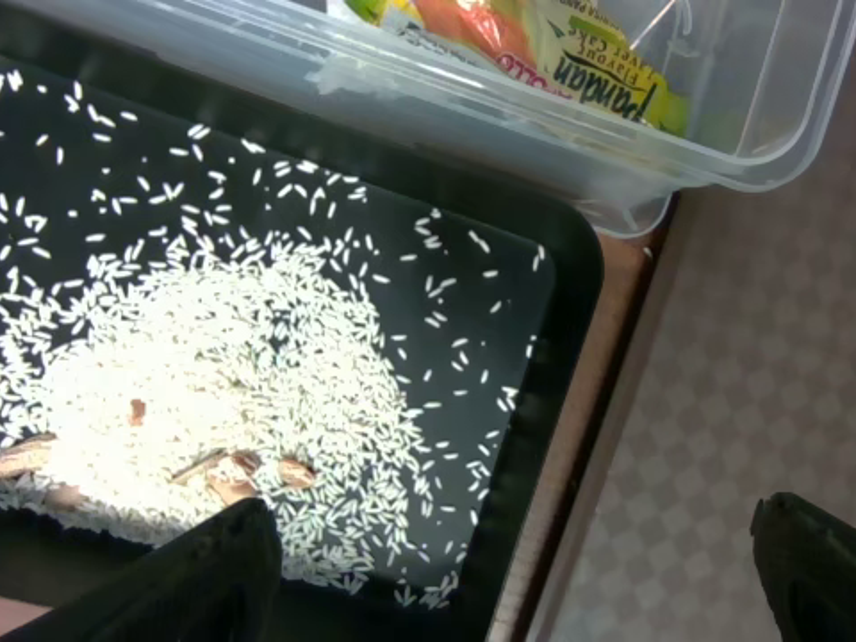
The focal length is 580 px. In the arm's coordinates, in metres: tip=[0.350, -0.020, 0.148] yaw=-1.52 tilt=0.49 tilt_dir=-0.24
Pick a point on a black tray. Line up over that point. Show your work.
Black tray: at (6, 553)
Where the gripper would land: (456, 406)
Offset right in the image ≈ -0.170 m
Offset up in the image ≈ -0.053 m
Image right, in the arm's axes = (cos(yaw), sin(yaw)) = (cos(-1.52), sin(-1.52)) = (0.051, -0.999)
Image up, in the arm's axes = (-sin(yaw), cos(yaw)) = (0.999, 0.051)
Move = offset right × image right + offset up × image up = -0.170 × (0.051, -0.999) + (-0.053) × (0.999, 0.051) = (-0.062, 0.167) m
Target = tip + move = (0.350, -0.020) + (-0.062, 0.167) = (0.288, 0.147) m
Length of the move = √((-0.062)² + 0.167²) = 0.178 m
Lined up already (within 0.02 m)? 0.178 ≥ 0.02, so no
